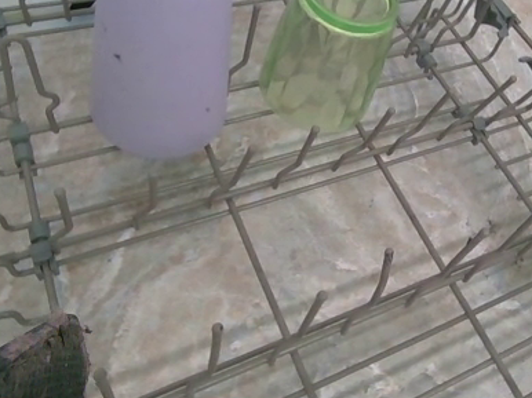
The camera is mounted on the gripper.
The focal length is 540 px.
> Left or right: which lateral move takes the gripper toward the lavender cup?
Left.
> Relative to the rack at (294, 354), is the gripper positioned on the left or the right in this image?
Right.
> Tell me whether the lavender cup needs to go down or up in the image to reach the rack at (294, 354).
Down.
